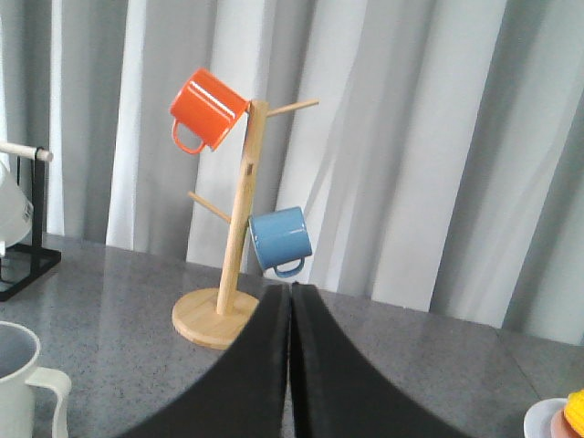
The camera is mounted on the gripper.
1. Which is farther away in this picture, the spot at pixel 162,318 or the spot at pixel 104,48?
I think the spot at pixel 104,48.
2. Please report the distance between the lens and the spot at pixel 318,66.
I'd say 63.9 cm.
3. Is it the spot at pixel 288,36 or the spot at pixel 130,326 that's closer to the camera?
The spot at pixel 130,326 is in front.
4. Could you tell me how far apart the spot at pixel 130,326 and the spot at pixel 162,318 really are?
About 4.2 cm apart.
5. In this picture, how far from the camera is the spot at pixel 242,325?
Its depth is about 57.0 cm.
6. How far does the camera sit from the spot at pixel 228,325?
It's about 56.5 cm away.
